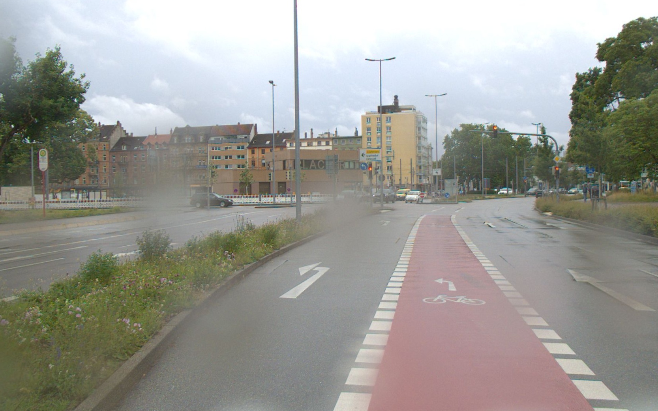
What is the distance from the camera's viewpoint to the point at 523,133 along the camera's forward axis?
44.8 metres

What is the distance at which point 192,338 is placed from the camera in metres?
6.77

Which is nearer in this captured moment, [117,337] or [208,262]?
[117,337]

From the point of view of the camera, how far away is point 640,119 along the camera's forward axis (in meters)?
43.9

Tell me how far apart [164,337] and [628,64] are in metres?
74.2

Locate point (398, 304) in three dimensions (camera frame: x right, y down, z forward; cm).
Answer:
(97, 131, 888)

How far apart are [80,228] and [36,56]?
1417 cm

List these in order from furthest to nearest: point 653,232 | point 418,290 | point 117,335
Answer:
point 653,232
point 418,290
point 117,335

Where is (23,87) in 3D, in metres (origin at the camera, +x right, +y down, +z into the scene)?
(-17.64, -6.49, 36.93)

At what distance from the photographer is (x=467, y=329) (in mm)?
7114

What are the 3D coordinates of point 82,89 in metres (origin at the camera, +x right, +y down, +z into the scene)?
(-15.33, -6.88, 39.70)

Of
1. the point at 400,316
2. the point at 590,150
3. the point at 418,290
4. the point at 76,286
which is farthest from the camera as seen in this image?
the point at 590,150

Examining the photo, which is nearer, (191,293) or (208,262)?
(191,293)

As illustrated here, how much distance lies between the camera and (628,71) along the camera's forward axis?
69.2 metres

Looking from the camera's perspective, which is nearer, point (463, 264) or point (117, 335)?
point (117, 335)

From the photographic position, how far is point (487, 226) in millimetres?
27411

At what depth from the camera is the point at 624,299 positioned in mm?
9450

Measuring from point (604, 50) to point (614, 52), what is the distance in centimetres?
303

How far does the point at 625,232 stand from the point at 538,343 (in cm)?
1979

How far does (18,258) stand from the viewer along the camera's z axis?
1684 cm

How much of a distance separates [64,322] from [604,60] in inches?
3033

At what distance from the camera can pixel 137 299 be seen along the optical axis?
741cm

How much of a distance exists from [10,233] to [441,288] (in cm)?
2183
